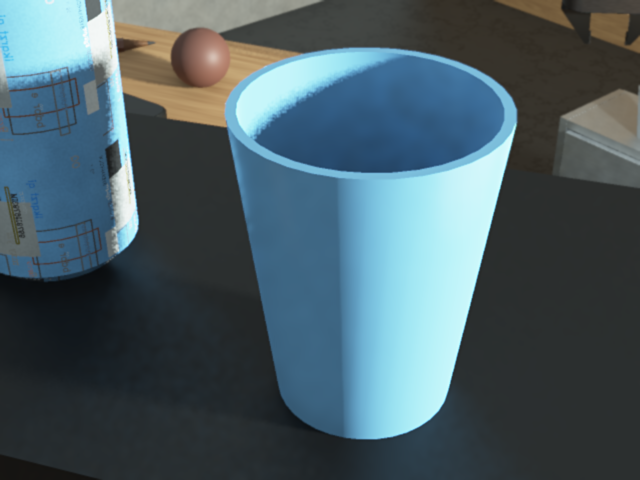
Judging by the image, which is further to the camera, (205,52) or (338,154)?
(205,52)

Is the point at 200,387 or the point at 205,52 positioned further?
the point at 205,52

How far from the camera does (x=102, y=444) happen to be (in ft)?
0.960

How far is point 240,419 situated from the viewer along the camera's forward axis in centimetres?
30.1

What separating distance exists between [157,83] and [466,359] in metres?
0.426

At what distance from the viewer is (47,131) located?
32.1cm

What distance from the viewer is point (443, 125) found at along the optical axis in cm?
29.3

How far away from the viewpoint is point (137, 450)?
0.291 m

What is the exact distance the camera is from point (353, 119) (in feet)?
0.988

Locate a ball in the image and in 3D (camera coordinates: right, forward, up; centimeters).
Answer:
(200, 57), at (-7.8, 65.8, 11.9)

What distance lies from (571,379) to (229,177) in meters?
0.170

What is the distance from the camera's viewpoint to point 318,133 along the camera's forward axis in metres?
0.300

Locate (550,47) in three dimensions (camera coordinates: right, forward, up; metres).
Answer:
(0.889, 3.902, 0.742)

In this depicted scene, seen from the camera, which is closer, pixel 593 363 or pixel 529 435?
pixel 529 435

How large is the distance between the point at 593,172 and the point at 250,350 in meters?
1.735

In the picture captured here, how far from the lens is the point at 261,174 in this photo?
246 mm

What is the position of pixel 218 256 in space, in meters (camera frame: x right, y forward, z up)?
(-0.037, 0.371, -0.006)

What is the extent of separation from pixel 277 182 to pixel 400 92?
6.9cm
